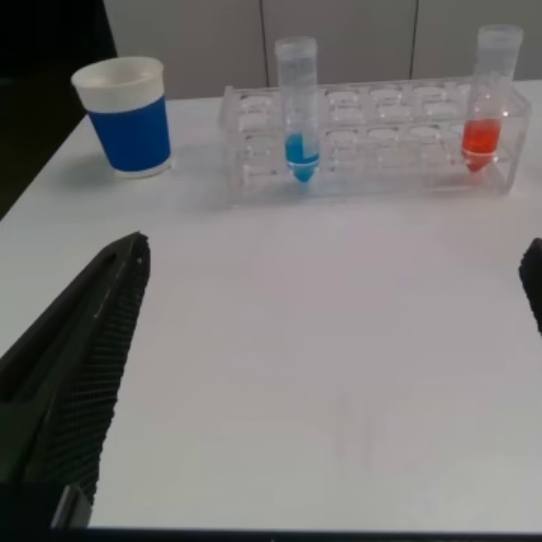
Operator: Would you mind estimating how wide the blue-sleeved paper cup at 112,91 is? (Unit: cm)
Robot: Roughly 6.2 centimetres
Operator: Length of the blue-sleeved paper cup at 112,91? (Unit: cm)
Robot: Roughly 10.8 centimetres
